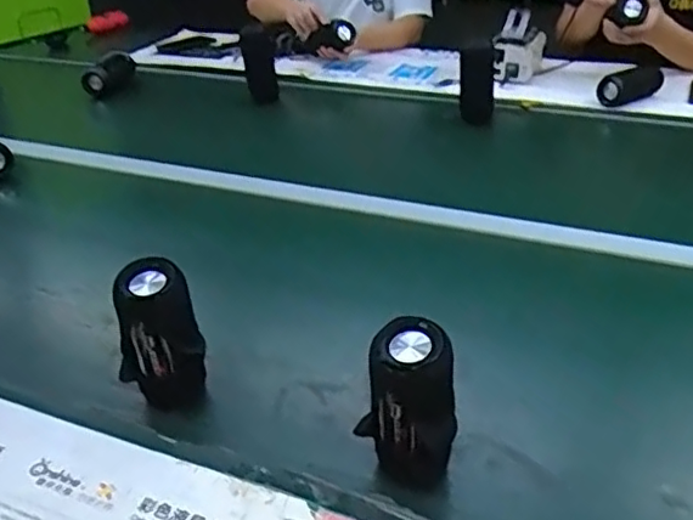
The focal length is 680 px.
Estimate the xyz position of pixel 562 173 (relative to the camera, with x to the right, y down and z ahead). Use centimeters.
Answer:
(48.9, -19.7, 154.2)

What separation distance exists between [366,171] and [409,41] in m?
0.585

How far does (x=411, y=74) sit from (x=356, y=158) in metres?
0.257

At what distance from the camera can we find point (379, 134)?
1.563m

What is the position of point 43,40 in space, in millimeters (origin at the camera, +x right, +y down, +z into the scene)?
(-950, -687, 2130)

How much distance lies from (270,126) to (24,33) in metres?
1.066

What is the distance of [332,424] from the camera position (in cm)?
67.0

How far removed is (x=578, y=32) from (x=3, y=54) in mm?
1746

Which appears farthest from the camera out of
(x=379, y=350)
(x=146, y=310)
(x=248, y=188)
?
(x=248, y=188)

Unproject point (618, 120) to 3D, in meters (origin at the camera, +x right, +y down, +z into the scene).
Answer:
(0.567, -0.291, 1.421)

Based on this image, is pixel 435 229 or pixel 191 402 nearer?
pixel 191 402

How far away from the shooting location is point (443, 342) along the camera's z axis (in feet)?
1.734

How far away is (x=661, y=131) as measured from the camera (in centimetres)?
139.8

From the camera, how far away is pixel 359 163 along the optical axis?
1.595 m

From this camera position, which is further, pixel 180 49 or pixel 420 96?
pixel 180 49

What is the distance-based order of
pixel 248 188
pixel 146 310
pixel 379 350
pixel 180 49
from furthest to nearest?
pixel 180 49
pixel 248 188
pixel 146 310
pixel 379 350

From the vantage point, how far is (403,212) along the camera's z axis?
116.0 centimetres

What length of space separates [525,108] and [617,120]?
7.47 inches

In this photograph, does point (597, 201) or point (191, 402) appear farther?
point (597, 201)

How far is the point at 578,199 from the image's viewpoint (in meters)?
1.538

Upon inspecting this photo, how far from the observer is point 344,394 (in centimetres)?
69.4

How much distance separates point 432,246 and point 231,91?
1.879 feet

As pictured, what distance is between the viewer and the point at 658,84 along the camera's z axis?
4.720ft
